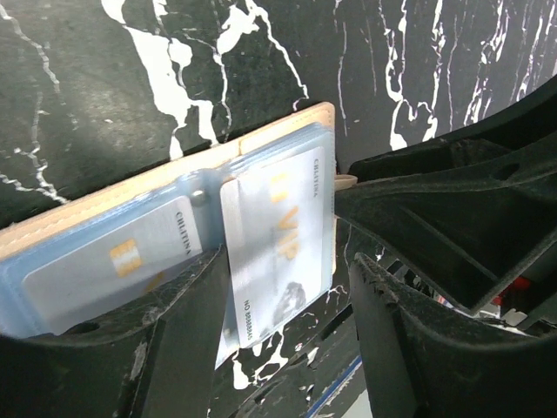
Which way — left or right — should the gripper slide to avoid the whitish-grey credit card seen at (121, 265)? right
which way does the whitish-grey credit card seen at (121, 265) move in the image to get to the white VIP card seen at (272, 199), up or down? up
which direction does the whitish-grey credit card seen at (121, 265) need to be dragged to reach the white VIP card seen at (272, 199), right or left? right
